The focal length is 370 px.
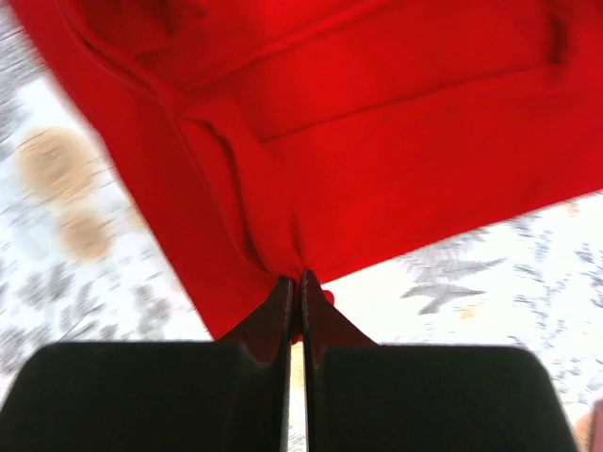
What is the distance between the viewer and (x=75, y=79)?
19.3 centimetres

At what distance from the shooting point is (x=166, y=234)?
211mm

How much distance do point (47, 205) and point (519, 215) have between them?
0.288 meters

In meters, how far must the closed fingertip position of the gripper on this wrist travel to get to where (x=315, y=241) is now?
0.071

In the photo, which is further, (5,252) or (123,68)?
(5,252)

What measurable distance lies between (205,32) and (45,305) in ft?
0.623

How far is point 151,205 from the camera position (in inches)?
8.16

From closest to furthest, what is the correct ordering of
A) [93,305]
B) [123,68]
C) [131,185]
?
[123,68] → [131,185] → [93,305]

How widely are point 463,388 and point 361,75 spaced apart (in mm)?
203

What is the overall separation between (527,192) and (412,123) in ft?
0.286

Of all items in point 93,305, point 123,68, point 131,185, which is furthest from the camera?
point 93,305

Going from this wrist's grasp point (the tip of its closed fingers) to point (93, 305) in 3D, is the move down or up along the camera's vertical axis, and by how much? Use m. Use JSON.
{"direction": "down", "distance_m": 0.028}

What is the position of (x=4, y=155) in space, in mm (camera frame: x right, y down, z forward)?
(-166, -41, 204)

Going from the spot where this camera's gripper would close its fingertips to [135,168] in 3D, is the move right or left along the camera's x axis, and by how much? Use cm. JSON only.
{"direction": "left", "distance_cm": 9.0}

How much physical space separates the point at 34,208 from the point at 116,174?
5.3 centimetres

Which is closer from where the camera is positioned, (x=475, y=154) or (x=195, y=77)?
(x=195, y=77)

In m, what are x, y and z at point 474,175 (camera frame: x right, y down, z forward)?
(0.104, -0.033, 0.222)

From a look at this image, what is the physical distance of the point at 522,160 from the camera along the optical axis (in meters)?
0.222

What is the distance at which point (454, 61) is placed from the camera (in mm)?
208

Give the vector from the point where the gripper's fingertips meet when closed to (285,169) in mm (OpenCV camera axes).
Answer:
(-8, -53, 60)

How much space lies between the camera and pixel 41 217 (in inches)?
8.43

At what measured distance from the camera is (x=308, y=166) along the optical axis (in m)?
0.211

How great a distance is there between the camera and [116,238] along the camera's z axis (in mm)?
221

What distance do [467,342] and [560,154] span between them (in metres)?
0.138

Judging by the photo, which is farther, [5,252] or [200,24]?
[5,252]

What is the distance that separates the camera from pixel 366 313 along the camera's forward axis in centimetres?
24.9

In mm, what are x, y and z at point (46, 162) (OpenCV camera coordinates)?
(-144, -38, 207)
